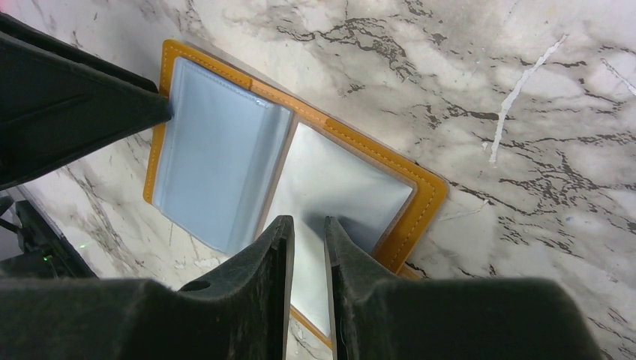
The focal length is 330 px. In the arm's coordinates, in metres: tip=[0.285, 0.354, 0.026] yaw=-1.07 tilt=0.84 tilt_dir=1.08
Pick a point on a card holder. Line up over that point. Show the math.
Card holder: at (337, 175)
Going straight down, the gripper lands at: (317, 218)
Gap right in the picture ≈ 0.012 m
Gap up in the picture ≈ 0.021 m
Picture right, in the arm's axes = (cos(yaw), sin(yaw)) = (cos(-1.07), sin(-1.07)) = (0.480, -0.877)
Picture up, in the arm's axes = (-sin(yaw), cos(yaw)) = (0.877, 0.480)
Move = gap right × picture right + gap up × picture up = 0.012 × (0.480, -0.877) + 0.021 × (0.877, 0.480) = (0.024, 0.000) m
New position = tip + move = (0.285, 0.354) + (0.024, 0.000) = (0.309, 0.354) m
Length of the move = √(0.024² + 0.000²) = 0.024 m
Lined up before moving (within 0.02 m)? 0.024 ≥ 0.02, so no
